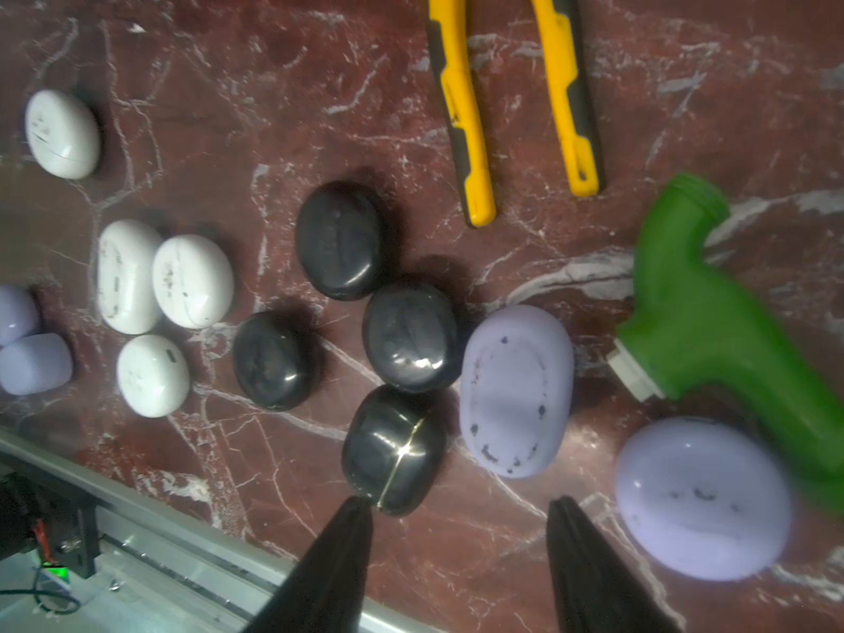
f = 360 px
Please tell me how long the lilac case @ (515, 389) is. (Unit: centimeters) 5.9
6 cm wide hole, the lilac case @ (515, 389) pass or not
Answer yes or no. yes
